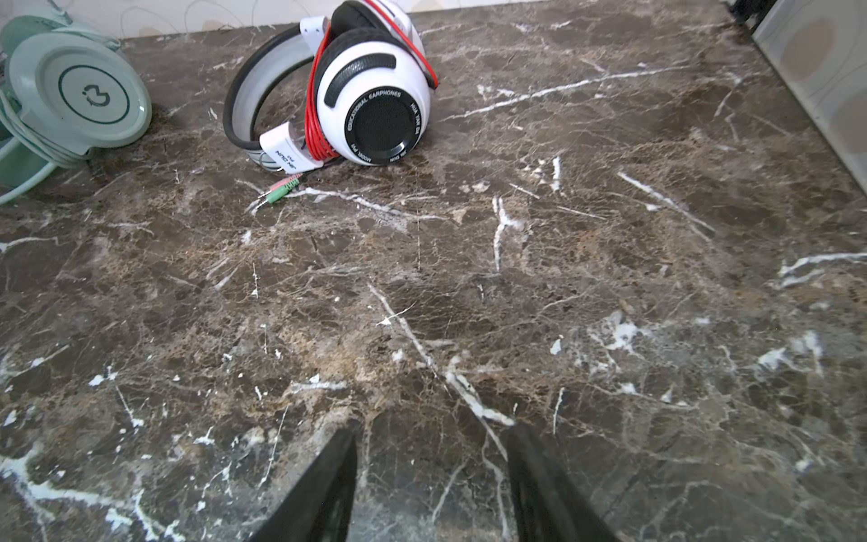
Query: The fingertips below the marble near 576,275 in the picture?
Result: Yes
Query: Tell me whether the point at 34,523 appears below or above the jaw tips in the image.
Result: Below
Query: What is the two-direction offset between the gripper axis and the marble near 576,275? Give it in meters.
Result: 0.114 meters right, 0.023 meters down
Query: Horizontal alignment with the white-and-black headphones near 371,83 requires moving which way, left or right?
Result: Left
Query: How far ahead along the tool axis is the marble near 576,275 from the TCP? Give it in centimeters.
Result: 14.5 centimeters
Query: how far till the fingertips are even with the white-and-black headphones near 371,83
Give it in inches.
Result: 7.9 inches
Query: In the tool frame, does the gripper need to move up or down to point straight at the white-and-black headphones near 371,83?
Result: Up
